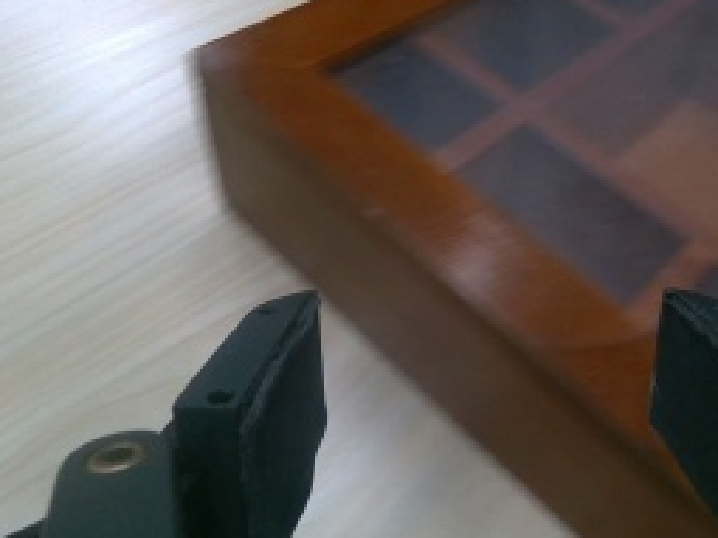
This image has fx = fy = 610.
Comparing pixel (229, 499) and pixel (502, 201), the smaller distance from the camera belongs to pixel (229, 499).
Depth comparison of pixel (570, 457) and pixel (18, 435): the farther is pixel (18, 435).
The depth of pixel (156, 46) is 27 cm.
